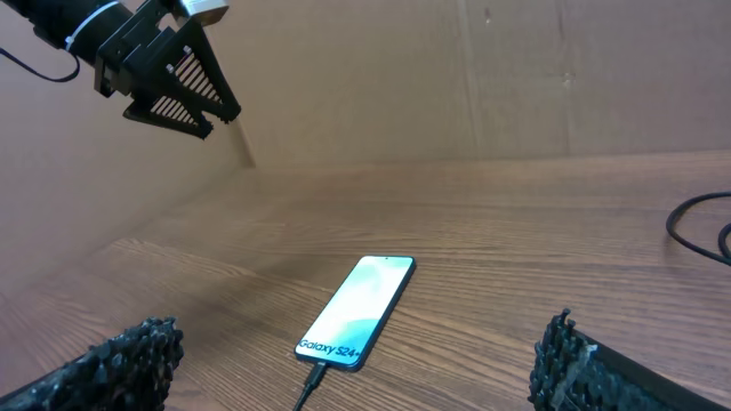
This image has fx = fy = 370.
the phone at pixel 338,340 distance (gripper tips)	27.6 cm
